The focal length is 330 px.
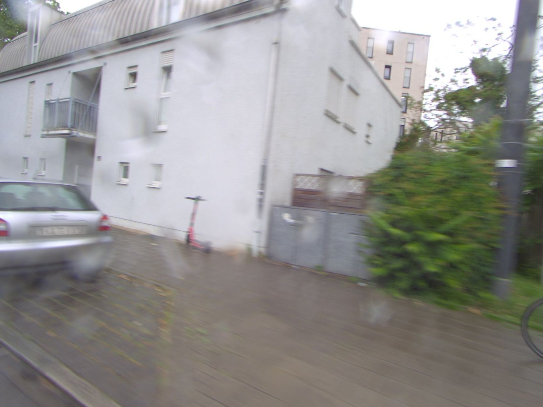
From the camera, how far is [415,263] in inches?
213

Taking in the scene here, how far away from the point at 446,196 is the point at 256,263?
13.3ft

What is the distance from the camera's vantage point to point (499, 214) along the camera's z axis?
5117 mm

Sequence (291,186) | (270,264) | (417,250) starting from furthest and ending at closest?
(291,186), (270,264), (417,250)

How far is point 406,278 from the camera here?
5.44 meters

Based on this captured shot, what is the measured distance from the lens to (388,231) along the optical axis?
17.4 feet

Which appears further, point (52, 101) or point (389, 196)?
point (52, 101)

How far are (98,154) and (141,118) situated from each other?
2469mm

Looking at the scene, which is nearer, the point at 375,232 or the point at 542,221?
the point at 375,232

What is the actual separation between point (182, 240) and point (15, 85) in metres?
13.1

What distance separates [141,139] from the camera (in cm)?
1035

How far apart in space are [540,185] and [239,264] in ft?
25.9

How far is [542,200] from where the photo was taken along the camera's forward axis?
9.15m

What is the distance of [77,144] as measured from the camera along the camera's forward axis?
1333 cm

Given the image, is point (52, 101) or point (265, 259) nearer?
point (265, 259)

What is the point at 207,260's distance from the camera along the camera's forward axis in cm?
700

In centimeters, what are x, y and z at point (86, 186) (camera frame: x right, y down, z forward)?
(-736, -67, 1365)

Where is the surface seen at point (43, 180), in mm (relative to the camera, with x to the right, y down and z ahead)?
(-9218, -884, 13894)

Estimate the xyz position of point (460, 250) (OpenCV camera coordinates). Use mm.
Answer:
(2990, 722, 5171)

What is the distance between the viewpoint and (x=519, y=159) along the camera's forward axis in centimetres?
535

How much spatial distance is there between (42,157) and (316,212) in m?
12.5

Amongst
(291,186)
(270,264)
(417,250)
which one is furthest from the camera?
(291,186)

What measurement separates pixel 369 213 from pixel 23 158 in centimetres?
1552
